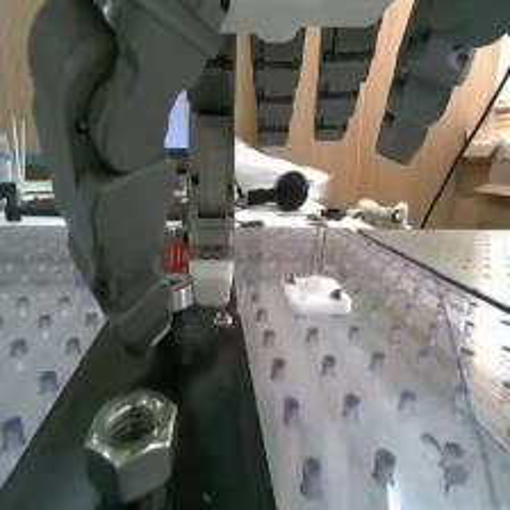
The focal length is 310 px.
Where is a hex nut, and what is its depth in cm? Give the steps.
Position in the image: (133, 458)
Edge pixels: (85, 442), (171, 449)
Span in the image = √((171 − 85)² + (449 − 442)²) = 86 px
Real span ≈ 1.9 cm
Depth = focal length × real span ÷ span in the image = 310 × 1.9 ÷ 86 = 6.8 cm
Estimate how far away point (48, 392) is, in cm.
12.2
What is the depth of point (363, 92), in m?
2.559
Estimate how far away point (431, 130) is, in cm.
273.8
